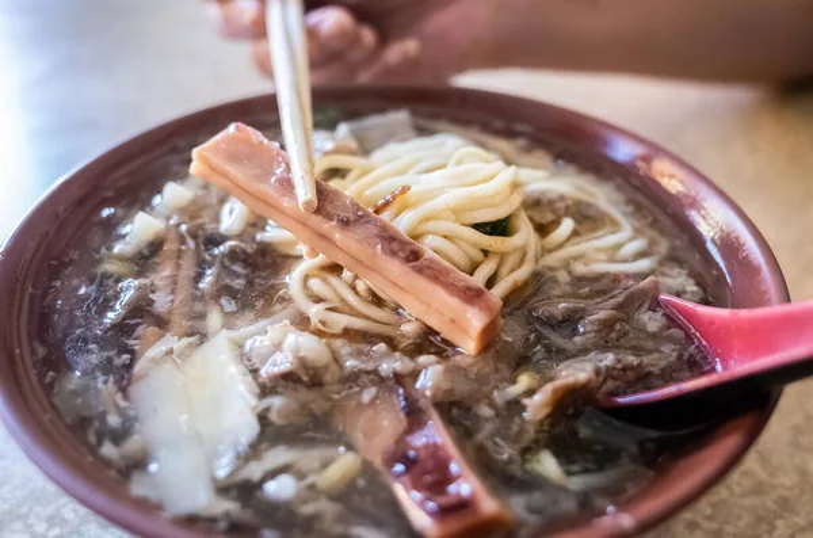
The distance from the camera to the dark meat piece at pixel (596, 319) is 27.8 centimeters.
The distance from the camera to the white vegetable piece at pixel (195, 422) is 25.4 centimeters.
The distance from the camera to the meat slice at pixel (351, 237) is 27.0 centimeters.
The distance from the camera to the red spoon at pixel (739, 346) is 25.7 centimeters.
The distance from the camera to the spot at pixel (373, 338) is 27.5 centimeters.
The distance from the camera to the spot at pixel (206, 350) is 26.7 centimeters.
